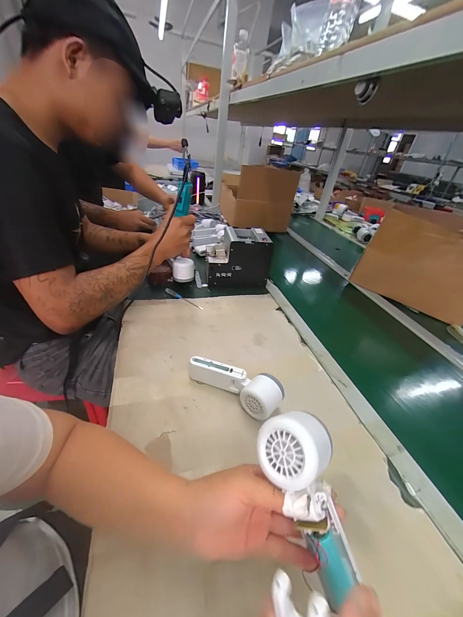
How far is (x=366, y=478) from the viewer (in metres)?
0.348

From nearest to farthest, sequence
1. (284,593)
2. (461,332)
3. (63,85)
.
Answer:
(284,593) < (63,85) < (461,332)

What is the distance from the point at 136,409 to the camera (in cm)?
39.7

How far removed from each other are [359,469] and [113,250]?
31.51 inches

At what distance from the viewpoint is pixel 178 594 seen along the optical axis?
9.59 inches

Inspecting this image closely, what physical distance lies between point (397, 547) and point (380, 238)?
724mm

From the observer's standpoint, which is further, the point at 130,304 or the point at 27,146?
the point at 130,304

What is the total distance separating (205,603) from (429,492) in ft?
1.050

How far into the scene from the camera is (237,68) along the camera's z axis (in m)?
1.145

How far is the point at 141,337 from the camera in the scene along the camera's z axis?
52.0 centimetres

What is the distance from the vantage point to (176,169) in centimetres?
241.6

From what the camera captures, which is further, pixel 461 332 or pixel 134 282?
pixel 461 332

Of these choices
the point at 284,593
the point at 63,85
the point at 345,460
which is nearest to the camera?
the point at 284,593

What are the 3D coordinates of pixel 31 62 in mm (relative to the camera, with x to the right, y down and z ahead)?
(-380, -469, 467)

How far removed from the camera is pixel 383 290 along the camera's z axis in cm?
83.3

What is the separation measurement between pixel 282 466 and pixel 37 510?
1.359 feet

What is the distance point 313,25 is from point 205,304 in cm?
83.6

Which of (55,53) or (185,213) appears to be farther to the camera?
(185,213)

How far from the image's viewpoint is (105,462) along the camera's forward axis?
26.0 cm

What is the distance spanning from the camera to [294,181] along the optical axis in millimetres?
1121

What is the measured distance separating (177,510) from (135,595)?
0.367 ft

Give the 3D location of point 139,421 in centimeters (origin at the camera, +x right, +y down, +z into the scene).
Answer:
(-14.3, 17.7, 38.3)

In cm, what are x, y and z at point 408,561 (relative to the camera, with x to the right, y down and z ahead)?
(20.4, 29.2, 28.3)
